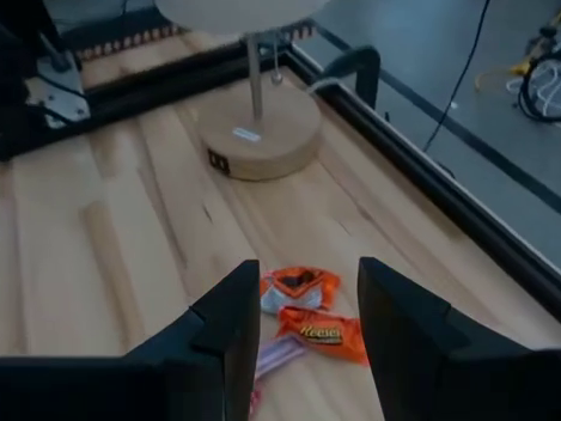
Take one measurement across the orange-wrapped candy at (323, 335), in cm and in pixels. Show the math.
Real size: about 2.7 cm
Opposite edges: (320, 351), (329, 315)
Apparent size = sqrt((329 - 320)^2 + (351 - 315)^2) = 37 px
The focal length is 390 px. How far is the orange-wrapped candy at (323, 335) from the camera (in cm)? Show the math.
Depth = focal length * real size / apparent size = 390 * 2.7 / 37 = 28.5 cm
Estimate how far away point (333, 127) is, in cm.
47.1
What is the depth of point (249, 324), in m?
0.082
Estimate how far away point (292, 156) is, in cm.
40.8
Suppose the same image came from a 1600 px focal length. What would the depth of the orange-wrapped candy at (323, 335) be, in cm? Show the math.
Depth = focal length * real size / apparent size = 1600 * 2.7 / 37 = 116.8 cm
